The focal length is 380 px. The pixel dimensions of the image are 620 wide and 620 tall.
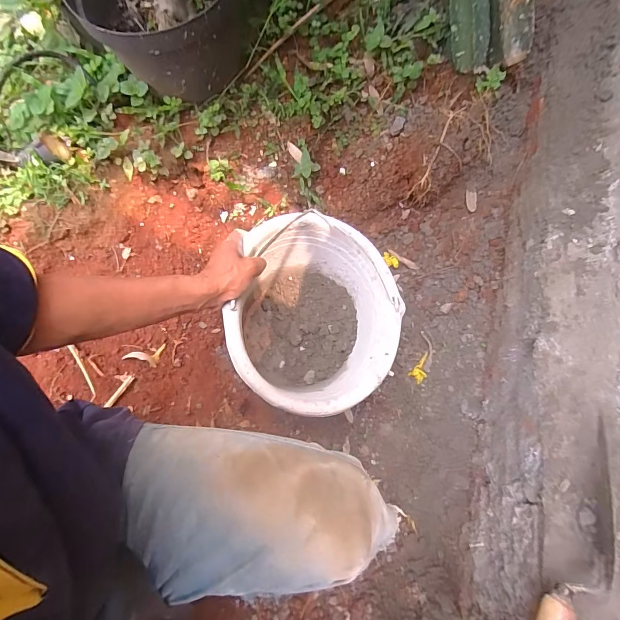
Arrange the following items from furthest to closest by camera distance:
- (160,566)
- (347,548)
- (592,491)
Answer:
(592,491), (160,566), (347,548)

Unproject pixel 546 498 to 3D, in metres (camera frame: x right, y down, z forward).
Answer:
(0.275, 0.219, 0.440)

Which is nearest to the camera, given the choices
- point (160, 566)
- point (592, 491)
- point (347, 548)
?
point (347, 548)

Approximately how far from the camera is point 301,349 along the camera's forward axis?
0.710 meters

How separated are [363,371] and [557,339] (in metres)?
0.263

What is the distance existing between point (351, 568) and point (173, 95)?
31.51 inches

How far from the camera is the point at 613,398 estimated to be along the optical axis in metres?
0.465

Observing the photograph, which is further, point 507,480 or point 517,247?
point 517,247

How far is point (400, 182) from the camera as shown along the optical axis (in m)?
0.737

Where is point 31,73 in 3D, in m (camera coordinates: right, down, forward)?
(-0.566, -0.481, 0.767)

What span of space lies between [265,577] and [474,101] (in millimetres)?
841

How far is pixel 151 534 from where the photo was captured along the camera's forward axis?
351 mm

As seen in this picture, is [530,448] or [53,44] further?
[53,44]

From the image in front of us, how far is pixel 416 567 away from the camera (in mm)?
620

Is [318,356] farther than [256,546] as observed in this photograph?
Yes

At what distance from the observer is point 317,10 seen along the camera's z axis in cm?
76.2

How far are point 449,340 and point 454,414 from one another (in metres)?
0.135

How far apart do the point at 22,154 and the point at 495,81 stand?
867 millimetres

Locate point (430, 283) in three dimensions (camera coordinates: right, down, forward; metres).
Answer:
(0.239, -0.053, 0.746)

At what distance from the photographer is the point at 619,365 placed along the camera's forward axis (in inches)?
18.76

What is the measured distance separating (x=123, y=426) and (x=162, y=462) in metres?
0.088

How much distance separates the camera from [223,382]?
0.698 metres

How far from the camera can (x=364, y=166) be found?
0.749m
